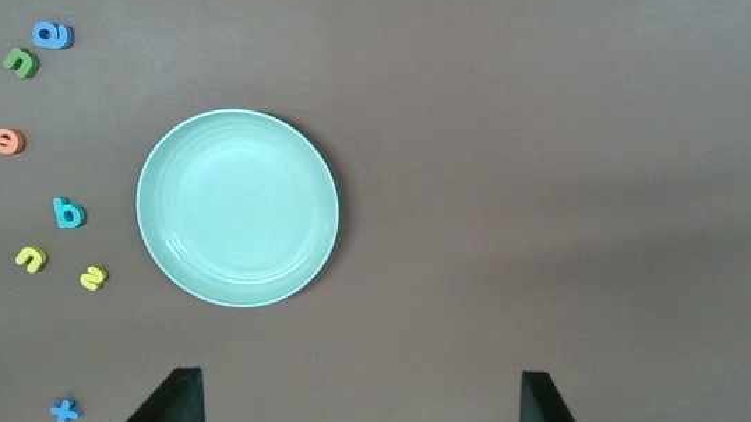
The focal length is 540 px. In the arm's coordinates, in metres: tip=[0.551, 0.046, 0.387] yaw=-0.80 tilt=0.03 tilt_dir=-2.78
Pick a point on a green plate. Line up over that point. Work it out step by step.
Green plate: pixel (238, 208)
Spot straight below the gripper: (392, 191)
Error right in the image: about -0.157 m
Error up in the image: about -0.015 m
Image right, in the arm's axes = (cos(yaw), sin(yaw)) = (cos(-0.80), sin(-0.80)) = (0.697, -0.717)
Image up, in the arm's axes = (-sin(yaw), cos(yaw)) = (0.717, 0.697)
Move = error right * image right + error up * image up = -0.157 * (0.697, -0.717) + (-0.015) * (0.717, 0.697) = (-0.120, 0.102) m
Target = tip + move = (0.551, 0.046) + (-0.120, 0.102) = (0.431, 0.148) m
Distance to move = sqrt((-0.120)^2 + 0.102^2) = 0.157 m
Lined up to begin with (within 0.02 m)? 0.157 >= 0.02, so no
